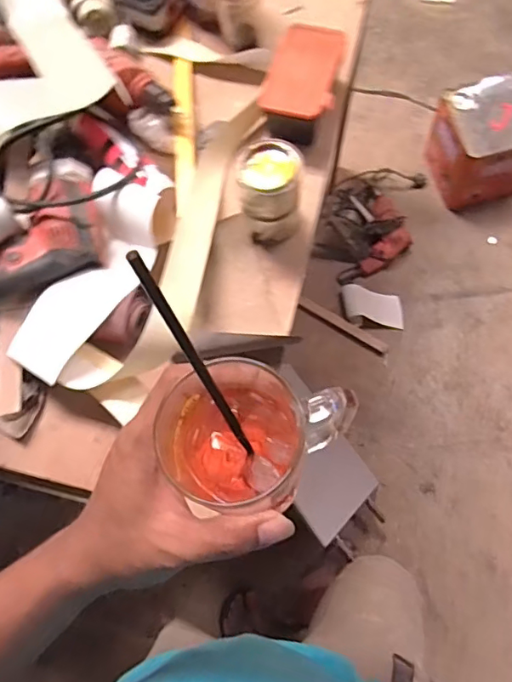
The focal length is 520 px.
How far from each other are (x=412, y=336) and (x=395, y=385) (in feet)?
0.545

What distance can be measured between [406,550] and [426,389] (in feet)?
1.487

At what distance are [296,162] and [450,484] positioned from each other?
3.899 feet

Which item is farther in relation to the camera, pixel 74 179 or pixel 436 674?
pixel 436 674

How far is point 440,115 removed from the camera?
167.4cm

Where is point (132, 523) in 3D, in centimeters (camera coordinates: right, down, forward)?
(-6.7, 9.9, 28.4)

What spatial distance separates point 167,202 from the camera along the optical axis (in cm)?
66.5

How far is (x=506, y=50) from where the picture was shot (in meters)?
2.136

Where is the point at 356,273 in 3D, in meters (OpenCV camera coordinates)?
(0.327, -0.219, 1.693)

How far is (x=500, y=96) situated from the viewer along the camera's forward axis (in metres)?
1.592

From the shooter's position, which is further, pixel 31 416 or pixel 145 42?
pixel 145 42

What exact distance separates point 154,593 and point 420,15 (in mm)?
2365

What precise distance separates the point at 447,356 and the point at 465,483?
1.229 feet

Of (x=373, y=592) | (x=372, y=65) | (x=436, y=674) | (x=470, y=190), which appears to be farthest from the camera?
(x=372, y=65)

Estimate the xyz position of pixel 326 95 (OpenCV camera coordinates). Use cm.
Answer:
(9.0, -31.5, 67.0)

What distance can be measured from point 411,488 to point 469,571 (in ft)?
0.857

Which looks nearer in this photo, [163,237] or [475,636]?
[163,237]

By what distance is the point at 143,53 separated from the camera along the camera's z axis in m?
0.792

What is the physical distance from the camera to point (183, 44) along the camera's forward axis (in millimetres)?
808

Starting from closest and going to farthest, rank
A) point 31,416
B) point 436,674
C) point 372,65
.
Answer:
1. point 31,416
2. point 436,674
3. point 372,65

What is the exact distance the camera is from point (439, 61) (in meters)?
2.119

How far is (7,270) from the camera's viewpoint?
61.2cm

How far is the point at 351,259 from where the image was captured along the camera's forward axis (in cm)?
167.6
